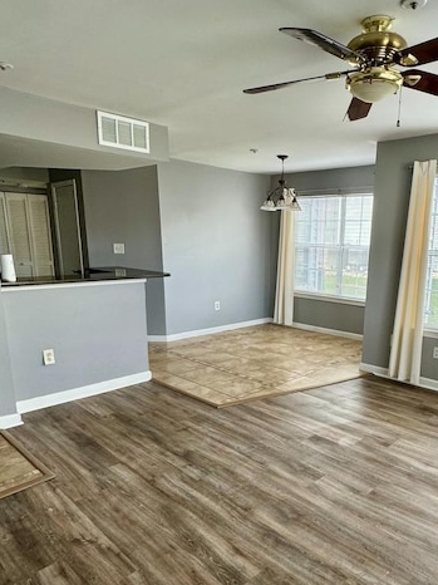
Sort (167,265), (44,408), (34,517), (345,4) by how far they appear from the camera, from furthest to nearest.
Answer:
(167,265), (44,408), (34,517), (345,4)

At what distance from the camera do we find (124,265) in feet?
20.2

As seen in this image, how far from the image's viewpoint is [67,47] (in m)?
2.58

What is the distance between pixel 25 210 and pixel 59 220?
485mm

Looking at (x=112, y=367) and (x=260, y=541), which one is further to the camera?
(x=112, y=367)

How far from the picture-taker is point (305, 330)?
6.65 metres

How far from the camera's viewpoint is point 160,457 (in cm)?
283

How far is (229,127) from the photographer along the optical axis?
4081 mm

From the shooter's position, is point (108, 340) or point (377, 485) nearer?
point (377, 485)

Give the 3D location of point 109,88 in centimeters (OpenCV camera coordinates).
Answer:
(-71, -138, 322)

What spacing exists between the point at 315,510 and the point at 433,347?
2.52 meters

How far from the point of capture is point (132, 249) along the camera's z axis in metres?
6.06

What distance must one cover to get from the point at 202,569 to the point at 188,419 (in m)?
1.65

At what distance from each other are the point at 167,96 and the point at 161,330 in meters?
3.41

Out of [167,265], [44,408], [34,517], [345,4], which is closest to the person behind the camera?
[345,4]

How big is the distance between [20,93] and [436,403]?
4191mm

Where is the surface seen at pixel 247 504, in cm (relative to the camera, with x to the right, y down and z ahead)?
(17, 122, 224)

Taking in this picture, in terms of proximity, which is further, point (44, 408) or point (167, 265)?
point (167, 265)

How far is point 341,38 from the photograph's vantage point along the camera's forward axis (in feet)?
7.27

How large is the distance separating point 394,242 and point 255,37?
2706 mm

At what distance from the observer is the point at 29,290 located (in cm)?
371

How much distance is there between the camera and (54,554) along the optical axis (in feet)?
6.50

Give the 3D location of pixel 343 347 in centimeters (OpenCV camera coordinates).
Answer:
(180, 81, 563)
